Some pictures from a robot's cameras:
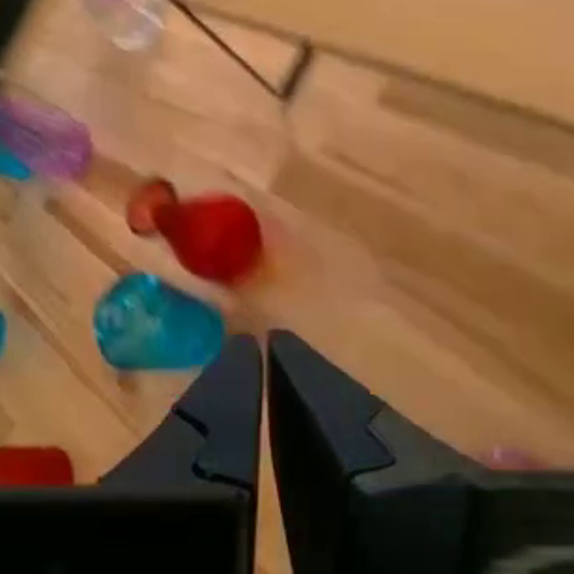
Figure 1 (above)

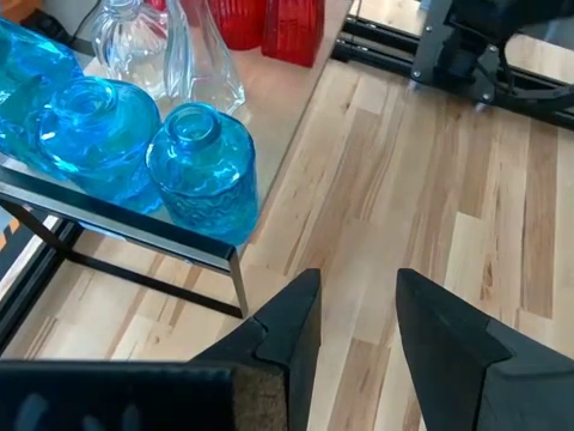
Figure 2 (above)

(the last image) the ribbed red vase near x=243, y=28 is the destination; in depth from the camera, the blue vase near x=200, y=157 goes farther
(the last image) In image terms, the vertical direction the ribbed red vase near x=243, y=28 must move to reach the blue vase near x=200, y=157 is down.
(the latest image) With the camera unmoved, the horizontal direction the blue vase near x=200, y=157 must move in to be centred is right.
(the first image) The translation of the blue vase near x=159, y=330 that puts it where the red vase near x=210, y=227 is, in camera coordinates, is 3.4 cm right, 7.1 cm up and 3.0 cm forward.
